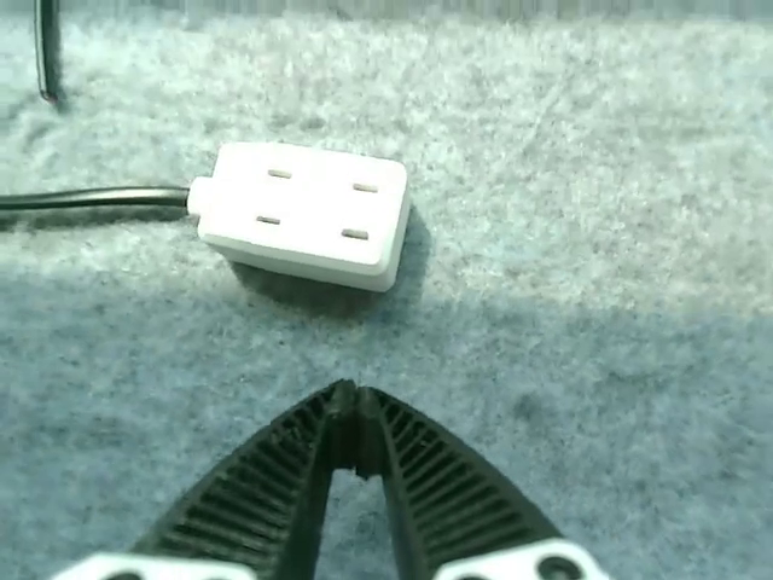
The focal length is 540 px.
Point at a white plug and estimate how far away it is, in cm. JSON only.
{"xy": [318, 214], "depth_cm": 13.2}
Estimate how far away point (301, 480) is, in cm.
8.9
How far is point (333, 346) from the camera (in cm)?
14.4
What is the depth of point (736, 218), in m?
0.150
